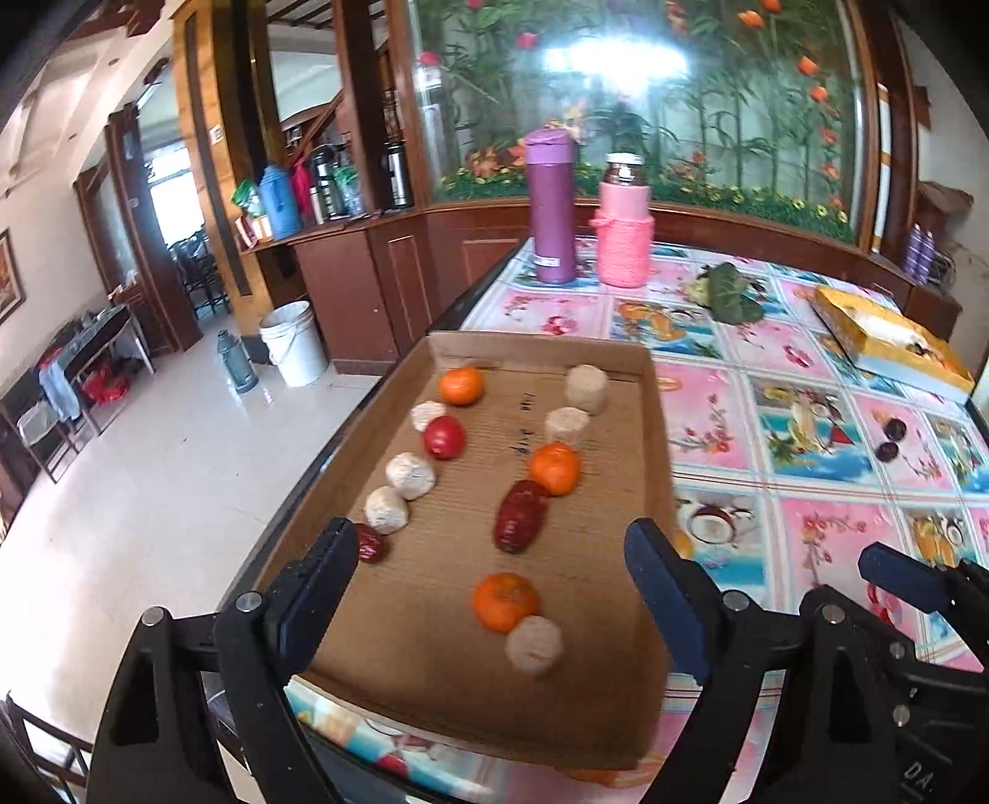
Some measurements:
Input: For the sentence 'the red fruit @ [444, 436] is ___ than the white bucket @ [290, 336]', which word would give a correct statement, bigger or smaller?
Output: Smaller.
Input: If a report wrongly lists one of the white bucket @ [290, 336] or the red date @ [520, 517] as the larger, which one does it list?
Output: The red date.
